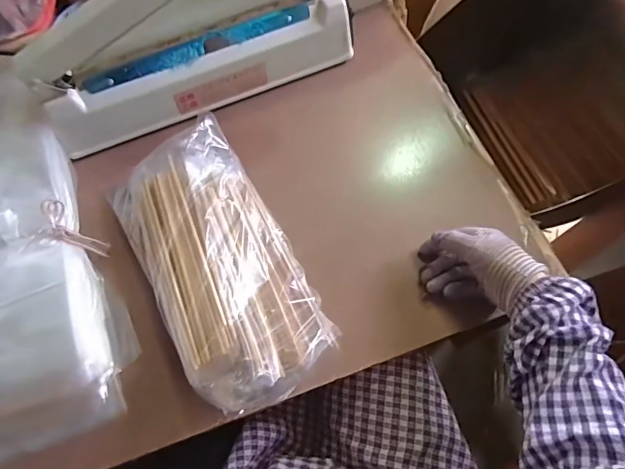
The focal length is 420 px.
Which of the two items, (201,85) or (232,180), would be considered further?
(201,85)

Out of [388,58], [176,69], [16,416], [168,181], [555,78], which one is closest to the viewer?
[16,416]

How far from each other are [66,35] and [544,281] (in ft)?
1.88

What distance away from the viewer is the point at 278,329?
0.43 meters

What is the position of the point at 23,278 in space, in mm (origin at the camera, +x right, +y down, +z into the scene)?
(-317, 49, 447)

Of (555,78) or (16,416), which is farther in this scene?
(555,78)

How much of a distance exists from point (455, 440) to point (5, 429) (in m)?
0.49

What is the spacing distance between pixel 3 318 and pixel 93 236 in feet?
0.50

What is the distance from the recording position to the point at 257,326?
0.42 m

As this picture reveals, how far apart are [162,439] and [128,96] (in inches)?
16.95

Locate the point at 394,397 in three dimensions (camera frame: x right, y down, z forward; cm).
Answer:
(9.3, 18.7, 47.3)

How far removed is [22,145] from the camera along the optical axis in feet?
1.75

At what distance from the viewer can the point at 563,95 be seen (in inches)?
30.51

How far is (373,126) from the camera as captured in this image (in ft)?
2.33

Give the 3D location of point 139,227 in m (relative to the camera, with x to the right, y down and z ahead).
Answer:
(-0.210, -0.007, 0.503)

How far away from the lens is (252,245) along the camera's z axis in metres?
0.48

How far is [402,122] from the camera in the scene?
0.71 m

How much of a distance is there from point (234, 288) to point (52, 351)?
0.656 feet

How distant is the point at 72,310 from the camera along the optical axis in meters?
0.44

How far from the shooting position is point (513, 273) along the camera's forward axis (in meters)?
0.42

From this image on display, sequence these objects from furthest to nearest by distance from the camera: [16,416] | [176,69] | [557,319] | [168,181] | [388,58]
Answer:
[388,58], [176,69], [168,181], [16,416], [557,319]

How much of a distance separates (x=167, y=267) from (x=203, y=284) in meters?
0.05

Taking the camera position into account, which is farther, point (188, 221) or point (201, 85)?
point (201, 85)
